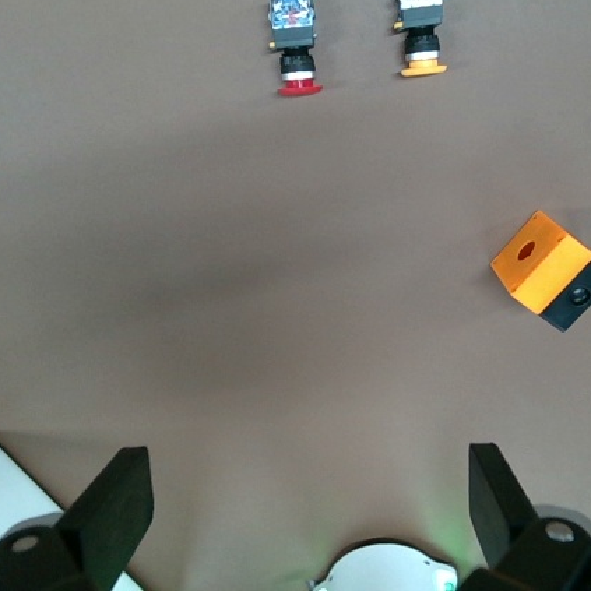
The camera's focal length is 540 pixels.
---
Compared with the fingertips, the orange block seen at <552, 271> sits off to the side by 7.6 inches right.
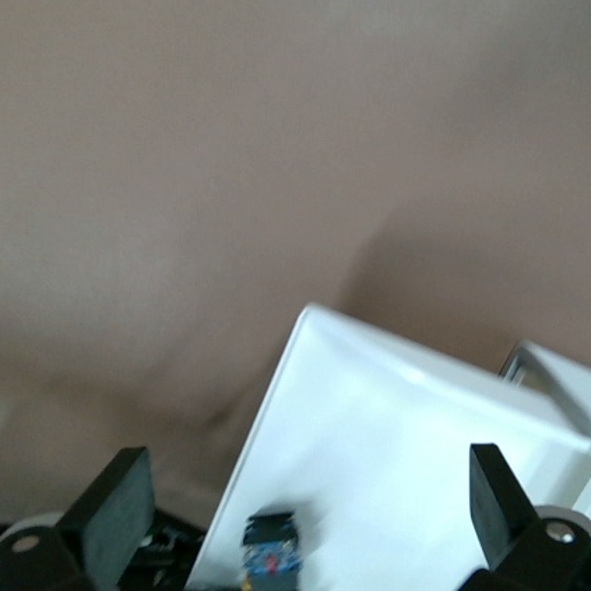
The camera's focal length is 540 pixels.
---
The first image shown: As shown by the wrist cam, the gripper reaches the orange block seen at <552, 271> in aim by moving up.
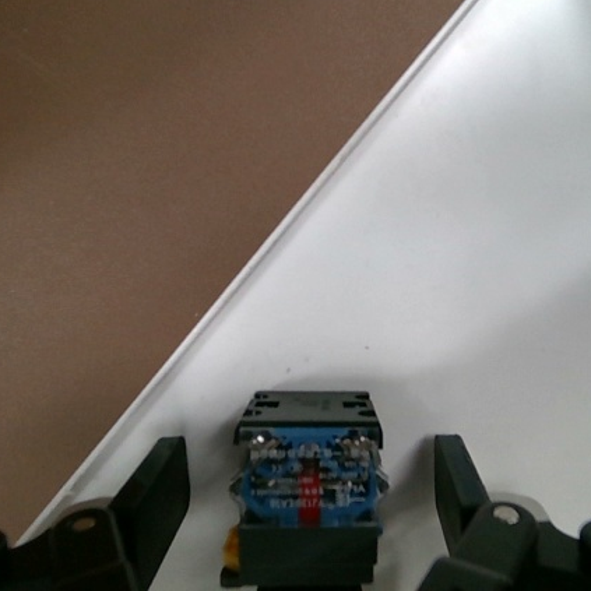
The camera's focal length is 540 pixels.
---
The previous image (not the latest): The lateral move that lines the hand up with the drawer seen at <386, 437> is 1.6 inches right.
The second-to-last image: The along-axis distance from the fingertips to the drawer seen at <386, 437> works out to 8.1 inches.
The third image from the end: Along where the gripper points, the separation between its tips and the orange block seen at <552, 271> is 12.0 inches.
